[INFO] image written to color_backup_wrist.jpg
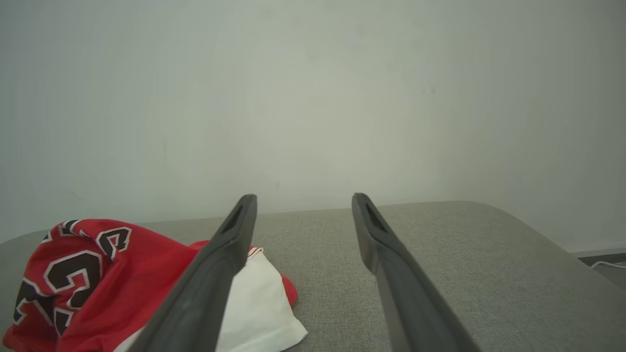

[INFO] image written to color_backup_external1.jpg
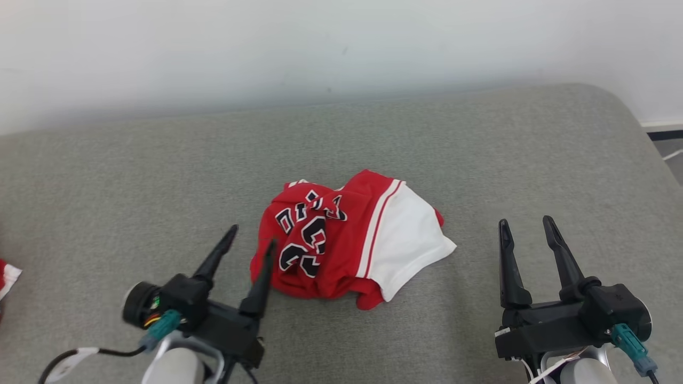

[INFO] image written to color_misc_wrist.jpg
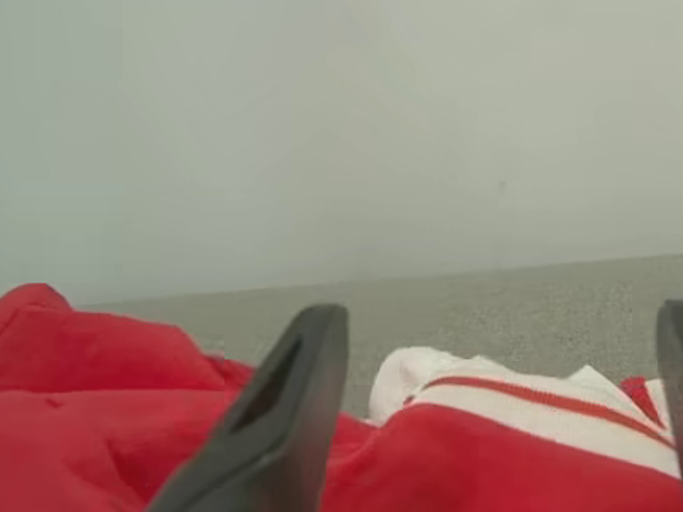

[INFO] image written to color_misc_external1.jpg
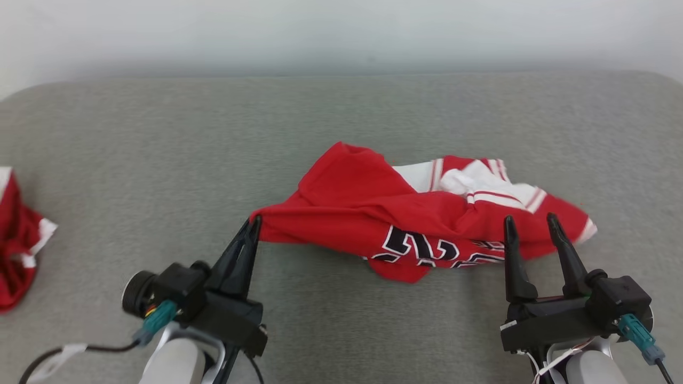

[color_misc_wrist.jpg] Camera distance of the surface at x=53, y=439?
approx. 0.168 metres
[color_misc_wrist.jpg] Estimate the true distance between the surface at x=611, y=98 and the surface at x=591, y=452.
approx. 0.373 metres
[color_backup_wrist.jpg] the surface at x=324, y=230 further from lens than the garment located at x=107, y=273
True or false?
true
